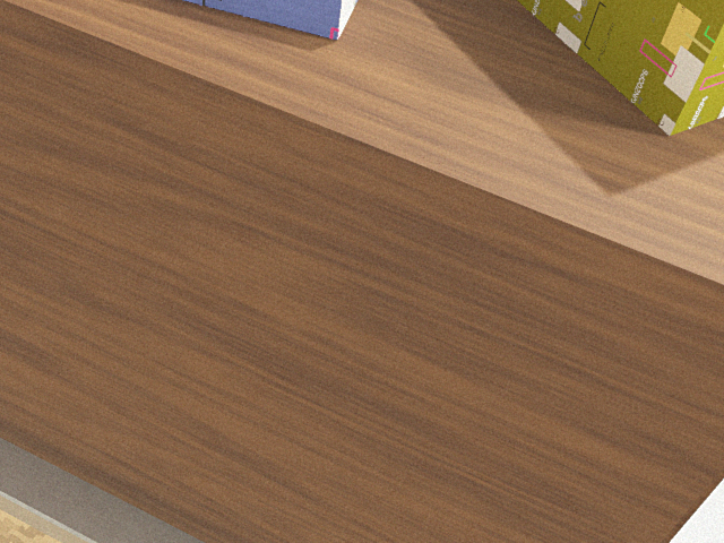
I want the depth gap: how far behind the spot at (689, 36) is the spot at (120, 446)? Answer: approximately 246 millimetres
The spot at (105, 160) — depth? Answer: approximately 372 millimetres
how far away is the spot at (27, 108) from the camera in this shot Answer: approximately 371 millimetres
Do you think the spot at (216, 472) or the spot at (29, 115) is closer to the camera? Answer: the spot at (29, 115)
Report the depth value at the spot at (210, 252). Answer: approximately 383 millimetres
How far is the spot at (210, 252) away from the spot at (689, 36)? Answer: approximately 201 millimetres
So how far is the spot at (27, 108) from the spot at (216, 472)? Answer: approximately 239 millimetres
